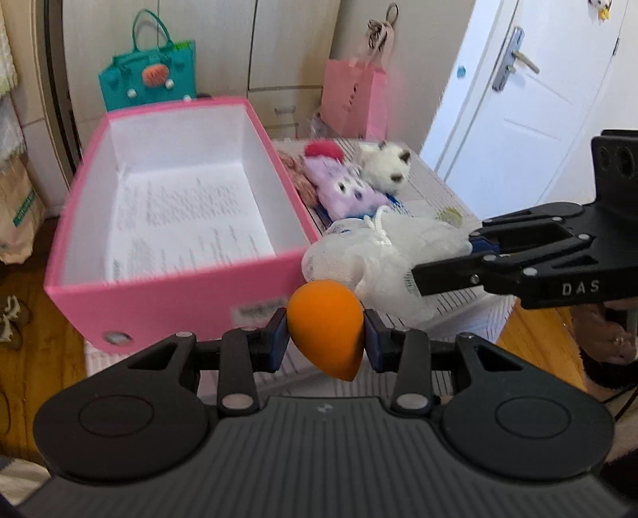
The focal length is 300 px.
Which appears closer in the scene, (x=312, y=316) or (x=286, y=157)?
(x=312, y=316)

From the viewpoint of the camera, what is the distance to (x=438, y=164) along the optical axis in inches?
33.26

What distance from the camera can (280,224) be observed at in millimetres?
291

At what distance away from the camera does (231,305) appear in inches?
8.32

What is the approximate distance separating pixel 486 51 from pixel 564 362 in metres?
1.40

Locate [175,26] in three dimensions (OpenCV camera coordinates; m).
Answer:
(-0.495, -0.742, 0.705)

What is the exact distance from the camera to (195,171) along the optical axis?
15.99 inches

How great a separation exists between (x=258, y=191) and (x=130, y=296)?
0.744 ft

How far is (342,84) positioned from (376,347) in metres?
1.02

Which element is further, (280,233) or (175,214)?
(175,214)

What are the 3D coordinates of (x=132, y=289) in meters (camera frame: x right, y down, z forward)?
(-0.119, 0.027, 0.159)

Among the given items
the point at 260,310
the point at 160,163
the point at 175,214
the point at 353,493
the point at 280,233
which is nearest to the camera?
the point at 353,493

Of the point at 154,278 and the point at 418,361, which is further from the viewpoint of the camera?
the point at 154,278

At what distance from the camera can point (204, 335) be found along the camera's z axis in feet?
0.76

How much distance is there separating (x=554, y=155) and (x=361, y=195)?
123.9 centimetres

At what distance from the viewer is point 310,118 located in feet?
4.04

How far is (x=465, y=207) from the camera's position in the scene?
494 millimetres

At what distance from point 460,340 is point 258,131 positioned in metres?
0.31

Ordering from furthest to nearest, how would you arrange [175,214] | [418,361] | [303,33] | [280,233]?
[303,33] → [175,214] → [280,233] → [418,361]

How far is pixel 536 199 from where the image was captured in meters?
1.23

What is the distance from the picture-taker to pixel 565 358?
102.9 cm

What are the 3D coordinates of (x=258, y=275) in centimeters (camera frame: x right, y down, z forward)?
(-4.3, 2.0, 19.8)

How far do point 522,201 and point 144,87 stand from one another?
1598 millimetres
